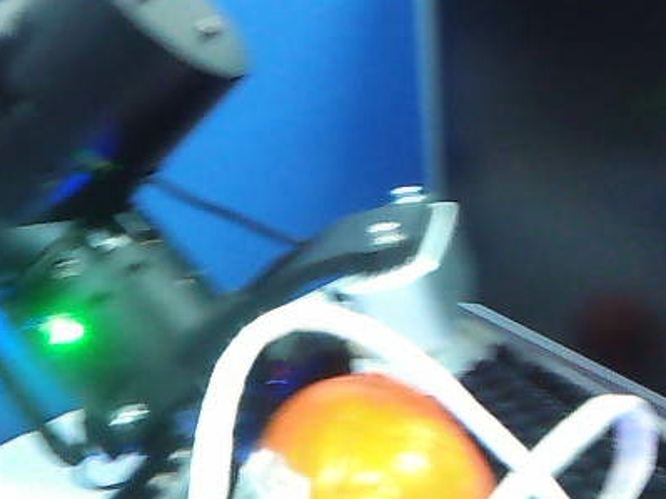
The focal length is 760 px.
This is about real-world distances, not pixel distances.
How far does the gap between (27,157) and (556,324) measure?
428mm

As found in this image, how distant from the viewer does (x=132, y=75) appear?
19.7 cm

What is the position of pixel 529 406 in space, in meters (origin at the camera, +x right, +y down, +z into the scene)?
(0.165, 0.131, 0.660)

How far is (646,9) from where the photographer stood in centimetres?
39.7

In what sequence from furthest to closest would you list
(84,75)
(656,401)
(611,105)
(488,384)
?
(488,384) > (656,401) > (611,105) > (84,75)

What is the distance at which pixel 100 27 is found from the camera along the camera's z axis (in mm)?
191

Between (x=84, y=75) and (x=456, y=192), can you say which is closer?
(x=84, y=75)

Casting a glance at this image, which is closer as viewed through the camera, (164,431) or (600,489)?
(164,431)

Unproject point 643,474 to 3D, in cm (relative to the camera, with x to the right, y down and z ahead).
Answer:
(22.8, 16.5, 58.8)

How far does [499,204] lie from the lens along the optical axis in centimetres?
54.2

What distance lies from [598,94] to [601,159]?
0.041 meters

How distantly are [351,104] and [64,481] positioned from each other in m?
0.467

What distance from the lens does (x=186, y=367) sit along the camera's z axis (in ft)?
0.718

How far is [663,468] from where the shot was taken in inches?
23.31

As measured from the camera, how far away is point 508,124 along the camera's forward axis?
0.502 meters

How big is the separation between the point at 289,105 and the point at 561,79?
1.202ft

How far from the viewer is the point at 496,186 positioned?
21.04 inches

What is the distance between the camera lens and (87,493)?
679 millimetres

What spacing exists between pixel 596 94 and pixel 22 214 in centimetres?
33.6

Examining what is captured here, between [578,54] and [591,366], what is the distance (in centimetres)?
22.4

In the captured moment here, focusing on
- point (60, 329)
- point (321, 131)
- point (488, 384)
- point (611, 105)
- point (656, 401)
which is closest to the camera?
point (60, 329)

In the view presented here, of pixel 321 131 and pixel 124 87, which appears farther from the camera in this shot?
pixel 321 131

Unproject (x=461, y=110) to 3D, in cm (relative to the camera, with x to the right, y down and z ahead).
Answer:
(8.9, -9.7, 52.8)
